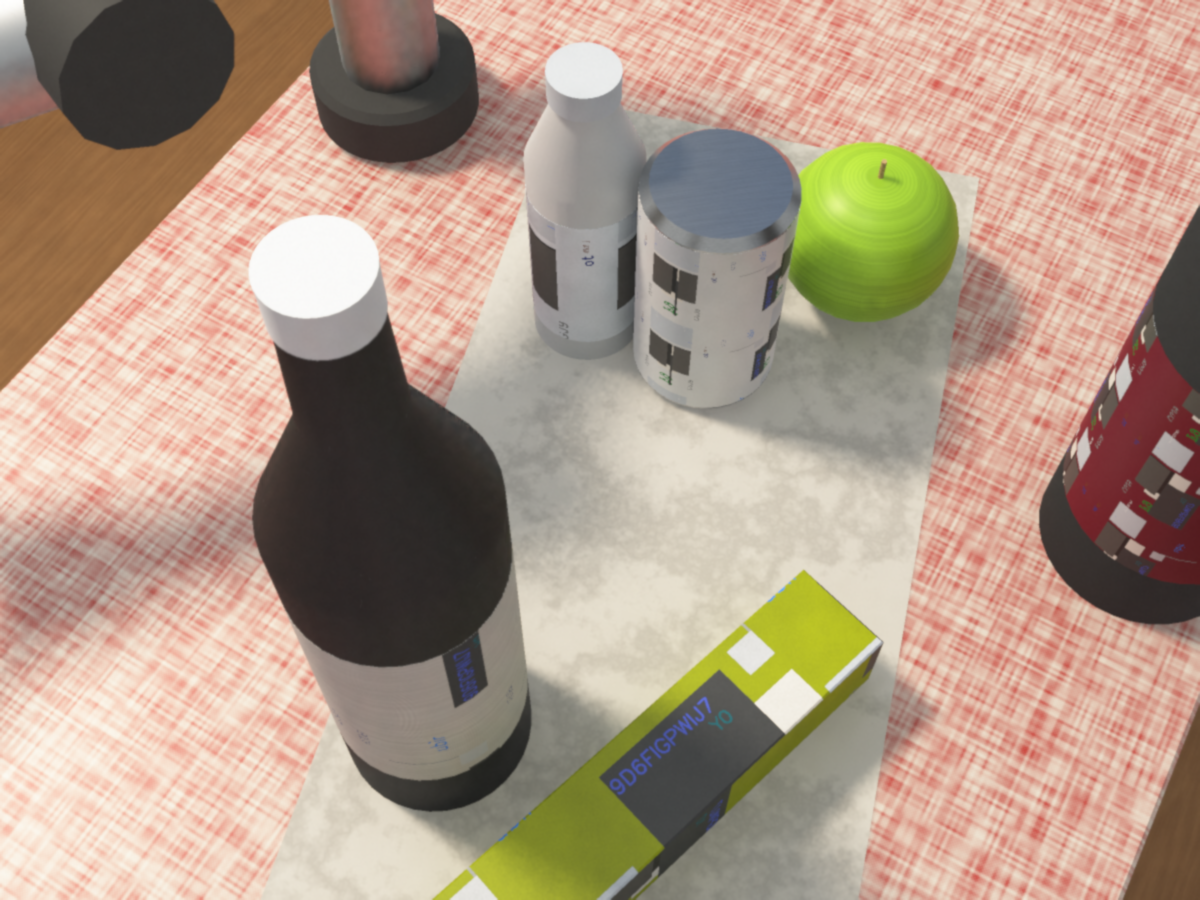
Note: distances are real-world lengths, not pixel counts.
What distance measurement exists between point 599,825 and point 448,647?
4.89 inches

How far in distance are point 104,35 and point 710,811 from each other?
347 millimetres

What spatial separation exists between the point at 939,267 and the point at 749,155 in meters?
0.118

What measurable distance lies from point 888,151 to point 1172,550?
0.217 m

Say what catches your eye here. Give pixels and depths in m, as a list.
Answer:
- can (712, 264): 0.575 m

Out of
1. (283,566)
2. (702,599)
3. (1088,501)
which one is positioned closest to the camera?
(283,566)

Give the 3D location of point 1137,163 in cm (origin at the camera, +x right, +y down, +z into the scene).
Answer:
(27.8, -14.8, 74.9)

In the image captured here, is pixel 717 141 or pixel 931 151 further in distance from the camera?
pixel 931 151

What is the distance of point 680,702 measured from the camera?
1.825ft

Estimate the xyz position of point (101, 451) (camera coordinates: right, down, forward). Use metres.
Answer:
(-0.228, 0.001, 0.661)

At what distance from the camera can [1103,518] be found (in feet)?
1.894

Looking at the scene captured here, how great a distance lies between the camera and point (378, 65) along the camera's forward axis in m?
0.710

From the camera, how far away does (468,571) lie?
16.54 inches

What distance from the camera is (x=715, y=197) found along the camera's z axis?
578mm

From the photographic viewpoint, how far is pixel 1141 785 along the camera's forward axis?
581 millimetres

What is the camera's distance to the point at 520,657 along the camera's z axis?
1.710 ft

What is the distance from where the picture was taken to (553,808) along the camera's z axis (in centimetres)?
53.5

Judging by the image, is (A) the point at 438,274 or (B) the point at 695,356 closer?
(B) the point at 695,356
